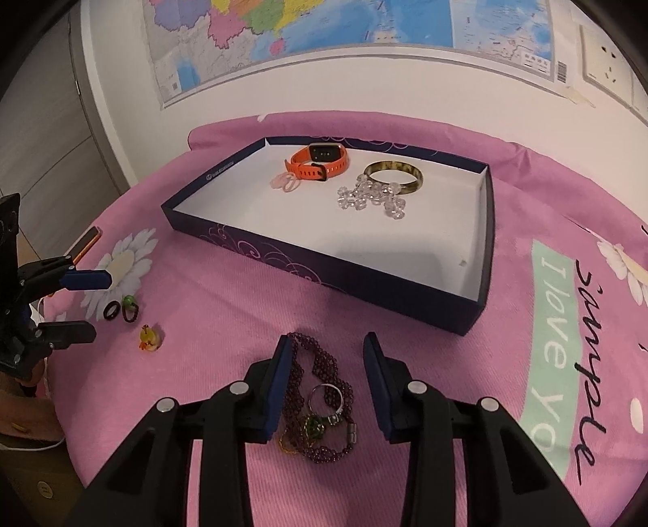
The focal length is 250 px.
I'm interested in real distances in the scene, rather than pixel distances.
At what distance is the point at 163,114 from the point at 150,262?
696mm

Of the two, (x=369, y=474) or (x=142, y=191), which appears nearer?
(x=369, y=474)

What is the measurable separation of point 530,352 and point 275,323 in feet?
0.527

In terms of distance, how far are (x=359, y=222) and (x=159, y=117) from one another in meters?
0.846

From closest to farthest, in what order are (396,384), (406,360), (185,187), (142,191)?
1. (396,384)
2. (406,360)
3. (185,187)
4. (142,191)

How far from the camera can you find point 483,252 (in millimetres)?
149

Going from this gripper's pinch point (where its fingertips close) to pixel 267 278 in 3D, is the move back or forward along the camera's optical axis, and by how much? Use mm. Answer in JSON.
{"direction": "forward", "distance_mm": 44}

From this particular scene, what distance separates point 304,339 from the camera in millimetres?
138

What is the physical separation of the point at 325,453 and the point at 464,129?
1.199 ft

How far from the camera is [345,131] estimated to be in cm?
32.6

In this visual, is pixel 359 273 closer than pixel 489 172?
Yes

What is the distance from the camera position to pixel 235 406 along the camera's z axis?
0.222 feet

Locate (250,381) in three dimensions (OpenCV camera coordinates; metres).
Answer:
(-0.028, 0.037, 0.083)

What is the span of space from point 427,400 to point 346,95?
1.298 ft

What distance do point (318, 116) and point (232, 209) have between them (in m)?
0.230

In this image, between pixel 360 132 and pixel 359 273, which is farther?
pixel 360 132

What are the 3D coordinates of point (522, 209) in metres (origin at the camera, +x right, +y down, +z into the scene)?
(0.199, -0.072, 0.185)

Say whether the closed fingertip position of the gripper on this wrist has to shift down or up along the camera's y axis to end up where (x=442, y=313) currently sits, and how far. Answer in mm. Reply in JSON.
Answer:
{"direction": "up", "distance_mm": 19}

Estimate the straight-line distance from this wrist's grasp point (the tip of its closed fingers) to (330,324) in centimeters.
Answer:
1.8

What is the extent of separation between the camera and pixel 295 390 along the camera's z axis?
0.119 m

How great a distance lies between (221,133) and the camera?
1.469ft

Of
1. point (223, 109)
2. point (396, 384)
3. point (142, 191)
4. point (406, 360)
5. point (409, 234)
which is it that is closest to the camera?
point (396, 384)

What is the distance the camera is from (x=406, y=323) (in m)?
0.136

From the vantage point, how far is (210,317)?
15.6cm

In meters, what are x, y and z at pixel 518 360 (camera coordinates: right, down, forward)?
(0.112, 0.046, 0.107)

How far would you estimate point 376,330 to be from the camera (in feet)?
0.446

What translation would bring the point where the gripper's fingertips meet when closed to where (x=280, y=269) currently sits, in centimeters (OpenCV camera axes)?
(-3.3, -4.5, 4.7)
